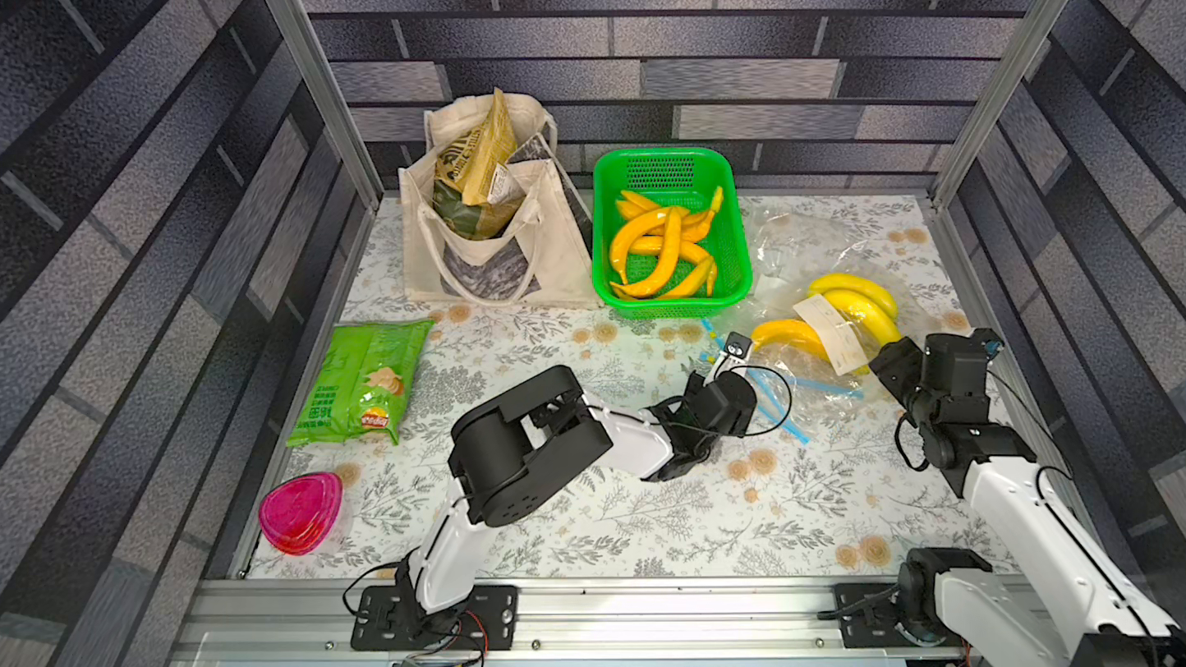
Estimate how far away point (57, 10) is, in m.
0.569
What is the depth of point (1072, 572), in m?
0.466
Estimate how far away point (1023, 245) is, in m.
1.021
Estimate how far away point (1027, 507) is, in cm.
52.7
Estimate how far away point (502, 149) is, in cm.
95.8
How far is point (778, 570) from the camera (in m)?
0.795
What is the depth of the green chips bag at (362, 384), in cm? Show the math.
Edges: (316, 370), (408, 397)
Real size ≈ 14.7 cm
Apparent size = √((408 - 316)² + (397 - 370)²) = 96 px
Focal length ≈ 600 px
Depth = focal length · real size / apparent size = 600 · 14.7 / 96 = 91.9 cm
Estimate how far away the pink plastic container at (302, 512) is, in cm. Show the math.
Edges: (302, 471), (302, 554)
Real size ≈ 9.9 cm
Apparent size = 554 - 471 = 83 px
Depth = focal length · real size / apparent size = 600 · 9.9 / 83 = 71.6 cm
